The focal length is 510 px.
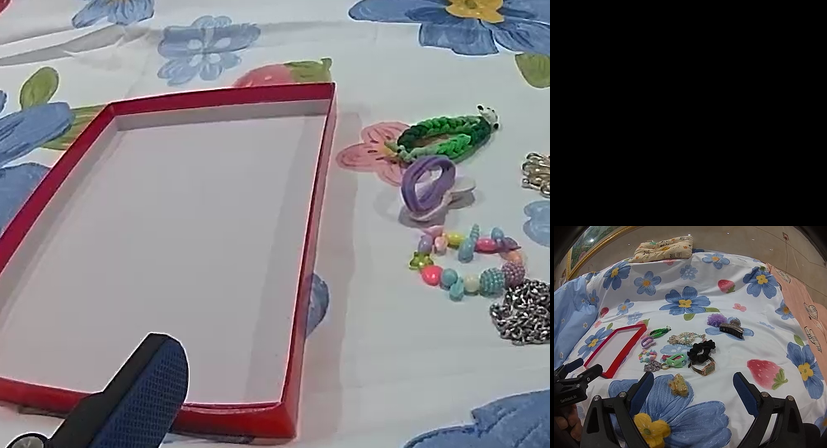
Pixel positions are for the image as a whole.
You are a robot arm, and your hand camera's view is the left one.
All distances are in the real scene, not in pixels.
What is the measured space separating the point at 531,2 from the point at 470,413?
0.527m

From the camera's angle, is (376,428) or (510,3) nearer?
(376,428)

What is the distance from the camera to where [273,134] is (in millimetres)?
399

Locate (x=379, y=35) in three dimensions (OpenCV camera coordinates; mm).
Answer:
(99, -188, 475)

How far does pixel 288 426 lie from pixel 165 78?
1.317 ft

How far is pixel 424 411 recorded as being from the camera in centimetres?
19.9

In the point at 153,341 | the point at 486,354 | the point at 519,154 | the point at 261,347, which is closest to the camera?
the point at 153,341

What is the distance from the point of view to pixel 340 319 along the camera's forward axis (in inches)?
9.90

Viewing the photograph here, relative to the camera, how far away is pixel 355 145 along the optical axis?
0.370 metres

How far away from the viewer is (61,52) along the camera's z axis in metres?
0.531

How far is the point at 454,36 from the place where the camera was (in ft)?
1.535

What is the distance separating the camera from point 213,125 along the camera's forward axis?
422 millimetres

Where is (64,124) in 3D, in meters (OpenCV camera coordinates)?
(-0.203, -0.088, 0.446)

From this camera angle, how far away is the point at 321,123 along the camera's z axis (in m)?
0.402

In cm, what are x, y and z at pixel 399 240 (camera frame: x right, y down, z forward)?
(7.2, 1.0, 29.0)

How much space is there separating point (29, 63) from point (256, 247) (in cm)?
41.6

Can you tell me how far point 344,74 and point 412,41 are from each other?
87 mm

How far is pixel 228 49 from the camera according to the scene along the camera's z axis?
511 mm

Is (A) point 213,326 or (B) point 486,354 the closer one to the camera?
(B) point 486,354

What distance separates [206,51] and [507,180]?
341mm

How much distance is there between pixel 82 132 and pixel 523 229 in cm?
34.7

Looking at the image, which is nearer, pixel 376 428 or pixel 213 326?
pixel 376 428

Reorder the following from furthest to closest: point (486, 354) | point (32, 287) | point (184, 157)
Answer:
point (184, 157), point (32, 287), point (486, 354)
